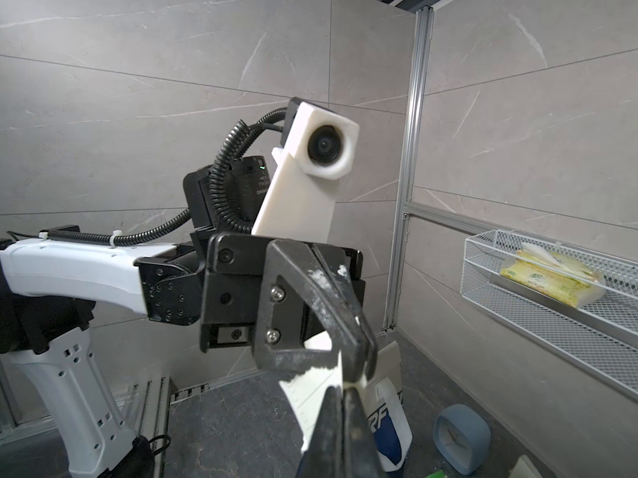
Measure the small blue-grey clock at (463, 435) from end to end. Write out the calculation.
Actual size ≈ 11.0 cm
Endpoints: (443, 456), (482, 418)
Apparent size = √((482 - 443)² + (456 - 418)²) = 54 px
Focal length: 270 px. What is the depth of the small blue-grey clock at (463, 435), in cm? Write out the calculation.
Distance from the camera = focal length × actual size / apparent size = 270 × 11.0 / 54 = 55.0 cm
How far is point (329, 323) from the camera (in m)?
0.102
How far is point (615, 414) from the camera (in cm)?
48.6
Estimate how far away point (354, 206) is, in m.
0.854
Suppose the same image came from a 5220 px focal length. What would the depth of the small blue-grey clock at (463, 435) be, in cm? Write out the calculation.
Distance from the camera = focal length × actual size / apparent size = 5220 × 11.0 / 54 = 1063.3 cm
